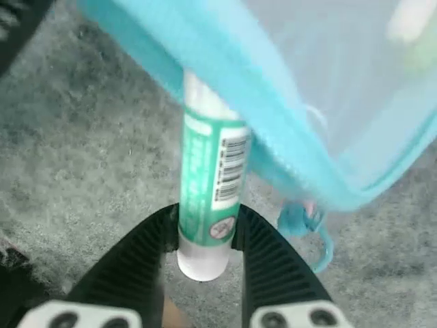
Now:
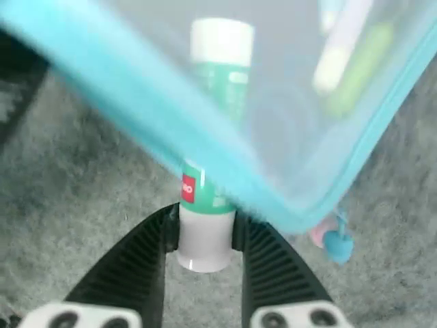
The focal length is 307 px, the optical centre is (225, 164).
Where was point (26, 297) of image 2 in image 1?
[24, 231]
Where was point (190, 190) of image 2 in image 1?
moved
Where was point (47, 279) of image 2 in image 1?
[45, 213]
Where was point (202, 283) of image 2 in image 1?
hidden
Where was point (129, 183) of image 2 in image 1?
[134, 113]
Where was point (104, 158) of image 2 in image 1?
[105, 82]
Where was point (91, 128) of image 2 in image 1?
[90, 42]
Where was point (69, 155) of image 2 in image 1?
[65, 75]
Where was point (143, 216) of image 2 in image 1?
[148, 153]
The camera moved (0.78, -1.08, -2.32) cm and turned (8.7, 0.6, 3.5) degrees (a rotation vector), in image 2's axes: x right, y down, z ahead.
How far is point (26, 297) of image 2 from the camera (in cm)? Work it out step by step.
Same point in image 1: (24, 231)
Lens distortion: small
Without the rotation = (24, 231) rotated by (-8.7, -0.6, -3.5) degrees = (15, 296)
Disparity in x = 15 - 26 = -11 px
Pixels from centre = 15 - 225 = -210 px
Depth = (focal length × move right - pixels from centre × move ahead) / disparity = (307 × 0.78 - (-210) × (-2.32)) / (-11) = (239.46 - 487.2) / (-11) = -247.74 / (-11) = 22.5 cm
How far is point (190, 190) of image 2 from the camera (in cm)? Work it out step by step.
Same point in image 1: it moved, so can't triangulate
Estimated depth ≈ 11.1 cm
